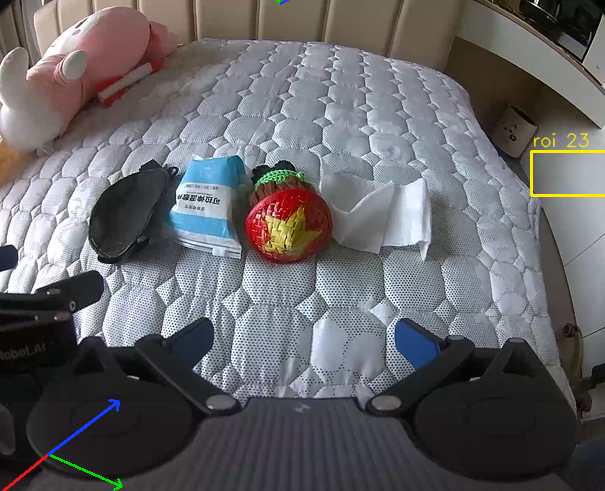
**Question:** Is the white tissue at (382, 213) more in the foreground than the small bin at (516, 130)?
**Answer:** yes

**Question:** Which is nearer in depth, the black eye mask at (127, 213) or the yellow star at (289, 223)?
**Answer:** the yellow star

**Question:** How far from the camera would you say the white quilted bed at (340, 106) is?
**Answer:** roughly 423 millimetres

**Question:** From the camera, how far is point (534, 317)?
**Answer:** roughly 265 millimetres

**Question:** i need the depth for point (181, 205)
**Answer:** roughly 249 millimetres

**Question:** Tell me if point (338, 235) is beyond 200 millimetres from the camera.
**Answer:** yes

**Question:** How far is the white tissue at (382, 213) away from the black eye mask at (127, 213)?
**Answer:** roughly 288 millimetres

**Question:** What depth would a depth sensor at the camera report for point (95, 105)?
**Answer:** roughly 403 millimetres

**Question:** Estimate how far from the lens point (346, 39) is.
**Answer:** roughly 586 millimetres

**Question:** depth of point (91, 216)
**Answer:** roughly 254 millimetres

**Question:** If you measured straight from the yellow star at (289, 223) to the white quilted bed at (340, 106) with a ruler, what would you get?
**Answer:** roughly 303 millimetres

